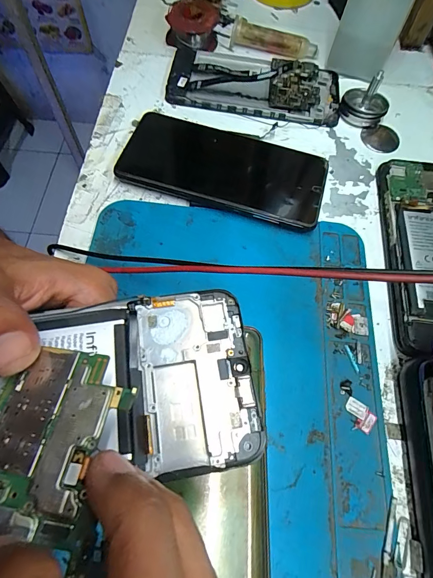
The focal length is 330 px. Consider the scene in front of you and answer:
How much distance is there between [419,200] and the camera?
0.25 metres

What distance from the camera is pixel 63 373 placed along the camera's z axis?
109 mm

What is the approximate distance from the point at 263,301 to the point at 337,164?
14.8 cm

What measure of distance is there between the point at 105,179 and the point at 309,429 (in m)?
0.23

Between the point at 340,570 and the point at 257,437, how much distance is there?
0.350ft

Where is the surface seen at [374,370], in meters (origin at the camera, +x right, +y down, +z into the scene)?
(0.101, 0.052, 0.213)

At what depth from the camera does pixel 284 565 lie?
16.9cm

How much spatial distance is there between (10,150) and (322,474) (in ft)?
6.11

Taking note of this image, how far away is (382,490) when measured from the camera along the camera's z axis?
18.5cm

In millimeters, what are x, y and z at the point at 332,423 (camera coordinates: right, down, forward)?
(69, 80, 198)

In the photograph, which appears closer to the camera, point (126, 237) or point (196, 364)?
point (196, 364)

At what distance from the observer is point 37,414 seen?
101mm

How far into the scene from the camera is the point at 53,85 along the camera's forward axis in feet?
3.35

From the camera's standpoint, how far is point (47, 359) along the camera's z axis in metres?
0.11

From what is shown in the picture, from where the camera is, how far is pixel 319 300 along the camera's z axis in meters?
0.23

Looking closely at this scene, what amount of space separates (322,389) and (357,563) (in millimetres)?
86

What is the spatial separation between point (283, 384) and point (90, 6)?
1.52m

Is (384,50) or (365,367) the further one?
(384,50)

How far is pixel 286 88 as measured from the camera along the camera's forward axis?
0.31m

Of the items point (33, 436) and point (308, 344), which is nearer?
point (33, 436)

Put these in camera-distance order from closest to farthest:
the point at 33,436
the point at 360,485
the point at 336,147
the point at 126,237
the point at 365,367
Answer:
the point at 33,436 → the point at 360,485 → the point at 365,367 → the point at 126,237 → the point at 336,147

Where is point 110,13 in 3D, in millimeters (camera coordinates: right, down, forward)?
(-377, -981, 1190)

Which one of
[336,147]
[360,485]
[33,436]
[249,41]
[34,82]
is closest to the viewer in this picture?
[33,436]
